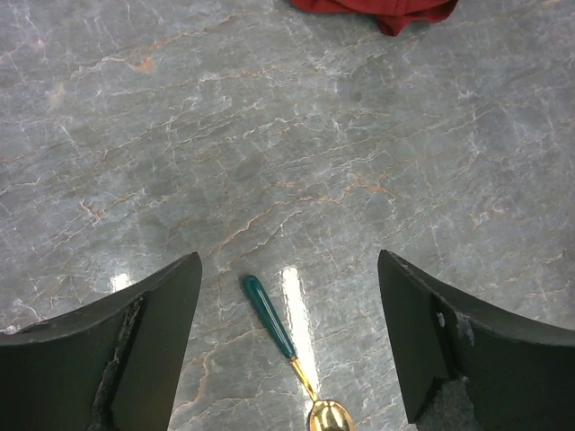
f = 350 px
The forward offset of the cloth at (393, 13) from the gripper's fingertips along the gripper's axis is 31.4 centimetres.
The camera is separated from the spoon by 33.4 centimetres.
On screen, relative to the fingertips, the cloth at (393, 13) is higher.
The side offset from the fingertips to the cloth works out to 10.8 centimetres right.
